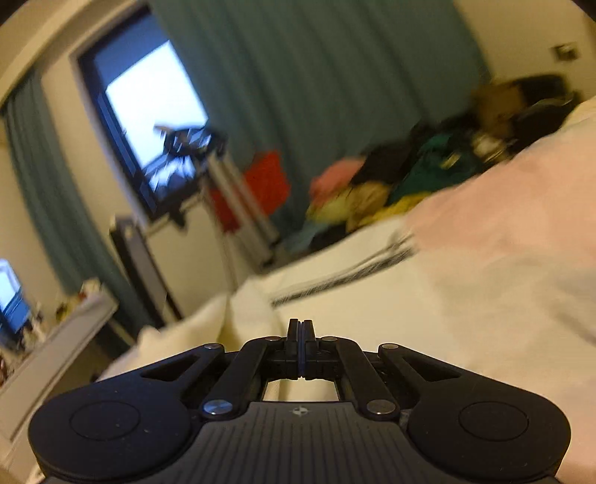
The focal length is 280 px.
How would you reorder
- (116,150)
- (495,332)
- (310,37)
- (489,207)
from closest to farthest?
(495,332), (489,207), (310,37), (116,150)

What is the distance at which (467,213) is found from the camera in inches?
11.51

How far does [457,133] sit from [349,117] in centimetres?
58.7

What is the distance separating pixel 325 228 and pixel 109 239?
52.29 inches

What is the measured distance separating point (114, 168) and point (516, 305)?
1.85m

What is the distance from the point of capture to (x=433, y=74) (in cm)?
122.8

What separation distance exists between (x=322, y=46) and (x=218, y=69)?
568 millimetres

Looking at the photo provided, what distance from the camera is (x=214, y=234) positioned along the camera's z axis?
1.49m

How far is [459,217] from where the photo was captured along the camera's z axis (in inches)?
11.62

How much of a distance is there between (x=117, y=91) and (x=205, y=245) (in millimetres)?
1221

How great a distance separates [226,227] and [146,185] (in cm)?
88.2

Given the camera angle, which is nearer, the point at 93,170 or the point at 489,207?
the point at 489,207

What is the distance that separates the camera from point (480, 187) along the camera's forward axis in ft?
1.04

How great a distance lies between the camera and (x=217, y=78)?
3.770 ft

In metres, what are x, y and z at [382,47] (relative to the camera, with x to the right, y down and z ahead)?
(0.453, -1.185, 1.176)

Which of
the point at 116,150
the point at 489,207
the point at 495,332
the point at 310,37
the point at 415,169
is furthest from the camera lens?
the point at 116,150

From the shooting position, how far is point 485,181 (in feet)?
1.05

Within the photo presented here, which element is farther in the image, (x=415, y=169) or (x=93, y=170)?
(x=93, y=170)

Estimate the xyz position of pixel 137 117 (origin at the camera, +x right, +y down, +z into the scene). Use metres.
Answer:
(-1.029, -0.878, 1.342)

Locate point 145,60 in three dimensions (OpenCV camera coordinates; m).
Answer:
(-0.984, -1.240, 1.198)

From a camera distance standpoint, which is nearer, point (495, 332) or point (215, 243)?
point (495, 332)

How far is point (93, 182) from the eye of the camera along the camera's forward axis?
130.2 centimetres

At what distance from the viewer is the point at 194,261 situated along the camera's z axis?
1.52 m
